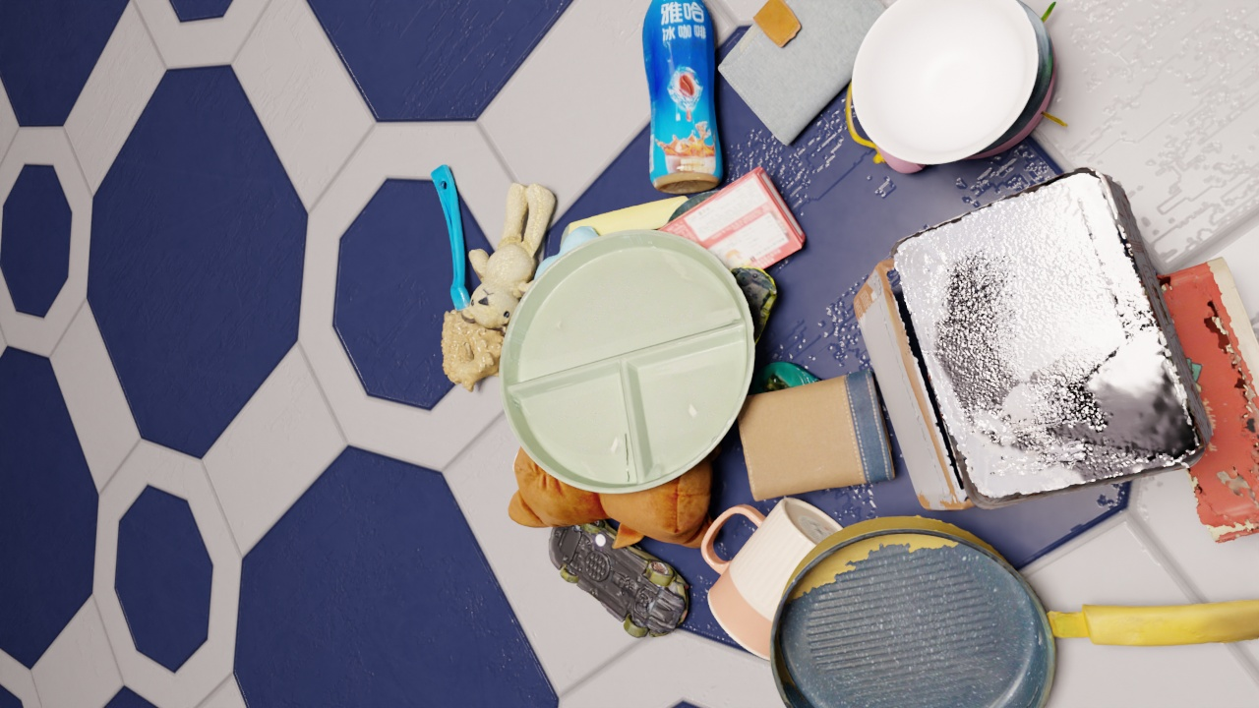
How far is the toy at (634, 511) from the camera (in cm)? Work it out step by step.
Endpoints: (509, 499), (710, 503)
Actual span ≈ 18.1 cm
Span in pixels = √((710 − 509)² + (503 − 499)²) = 201 px
Focal length ≈ 900 px
Distance = focal length × actual span ÷ span in pixels = 900 × 18.1 ÷ 201 = 81.0 cm
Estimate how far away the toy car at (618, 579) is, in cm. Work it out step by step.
Endpoints: (557, 527), (676, 628)
Actual span ≈ 14.9 cm
Span in pixels = √((676 − 557)² + (628 − 527)²) = 156 px
Distance = focal length × actual span ÷ span in pixels = 900 × 14.9 ÷ 156 = 86.0 cm
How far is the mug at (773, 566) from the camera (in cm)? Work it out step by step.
Endpoints: (809, 503), (732, 640)
Actual span ≈ 12.9 cm
Span in pixels = √((809 − 732)² + (640 − 503)²) = 157 px
Distance = focal length × actual span ÷ span in pixels = 900 × 12.9 ÷ 157 = 73.9 cm
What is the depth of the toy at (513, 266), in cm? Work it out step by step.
Endpoints: (544, 186), (470, 320)
Actual span ≈ 15.5 cm
Span in pixels = √((544 − 470)² + (320 − 186)²) = 153 px
Distance = focal length × actual span ÷ span in pixels = 900 × 15.5 ÷ 153 = 91.2 cm
